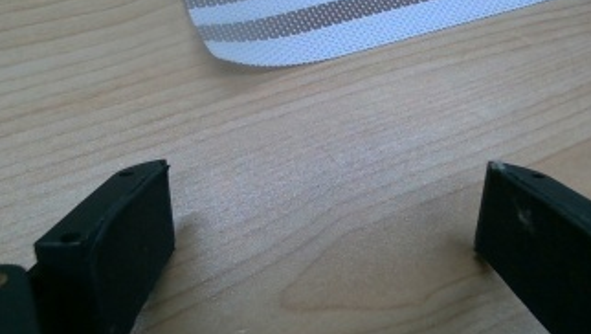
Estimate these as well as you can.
The camera's distance to the table at 35,79 is greater than its distance to the point at 219,265 by 2.5 cm.
The point at 182,206 lies at roughly 10.7 cm from the camera.
With the point at 311,261 set to zero depth, the point at 586,118 sits at 2.5 cm.
Out of the point at 85,276 and the point at 232,50, closest to the camera is the point at 85,276.
From where the picture was taken, the point at 483,55 is about 13.7 cm away.
